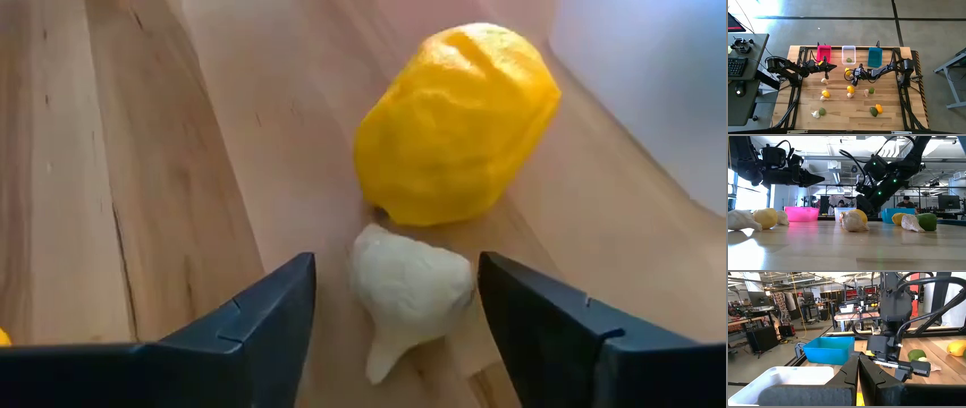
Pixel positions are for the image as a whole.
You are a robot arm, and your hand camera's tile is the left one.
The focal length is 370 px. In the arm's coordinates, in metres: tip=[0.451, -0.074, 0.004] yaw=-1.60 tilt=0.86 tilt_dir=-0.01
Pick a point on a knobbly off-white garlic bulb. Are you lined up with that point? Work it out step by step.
Knobbly off-white garlic bulb: pixel (410, 288)
Going straight down, the gripper lands at: (405, 267)
Gap right in the picture ≈ -0.001 m
Gap up in the picture ≈ -0.010 m
Picture right, in the arm's axes = (cos(yaw), sin(yaw)) = (cos(-1.60), sin(-1.60)) = (-0.029, -1.000)
Picture up, in the arm's axes = (-sin(yaw), cos(yaw)) = (1.000, -0.029)
Move = gap right · picture right + gap up · picture up = -0.001 · (-0.029, -1.000) + (-0.010) · (1.000, -0.029) = (-0.010, 0.001) m
Goal = tip + move = (0.451, -0.074) + (-0.010, 0.001) = (0.441, -0.073) m
Length of the move = √((-0.010)² + 0.001²) = 0.010 m
Lined up (within 0.02 m)? 0.010 < 0.02, so yes
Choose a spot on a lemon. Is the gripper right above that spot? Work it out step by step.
Lemon: pixel (458, 123)
Going straight down, the gripper lands at: (405, 267)
Gap right in the picture ≈ 0.012 m
Gap up in the picture ≈ 0.026 m
Picture right, in the arm's axes = (cos(yaw), sin(yaw)) = (cos(-1.60), sin(-1.60)) = (-0.029, -1.000)
Picture up, in the arm's axes = (-sin(yaw), cos(yaw)) = (1.000, -0.029)
Move = gap right · picture right + gap up · picture up = 0.012 · (-0.029, -1.000) + 0.026 · (1.000, -0.029) = (0.026, -0.013) m
Goal = tip + move = (0.451, -0.074) + (0.026, -0.013) = (0.477, -0.087) m
Length of the move = √(0.026² + (-0.013)²) = 0.029 m
Lined up (within 0.02 m)? 0.029 ≥ 0.02, so no
